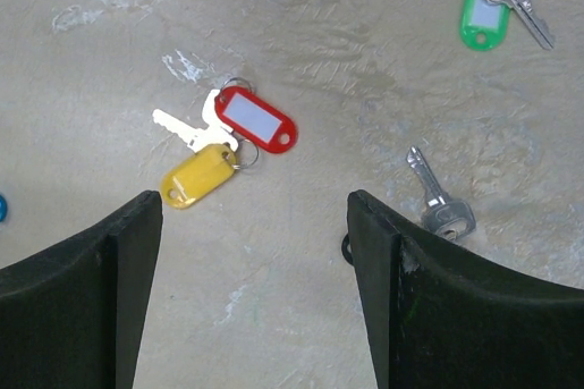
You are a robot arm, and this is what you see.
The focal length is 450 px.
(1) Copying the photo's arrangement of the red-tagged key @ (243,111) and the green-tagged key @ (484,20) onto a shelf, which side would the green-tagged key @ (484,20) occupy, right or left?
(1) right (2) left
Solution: 1
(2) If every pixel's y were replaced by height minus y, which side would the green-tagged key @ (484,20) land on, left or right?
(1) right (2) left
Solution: 1
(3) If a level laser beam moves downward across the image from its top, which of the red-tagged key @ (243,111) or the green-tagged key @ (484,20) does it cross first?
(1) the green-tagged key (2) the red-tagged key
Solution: 1
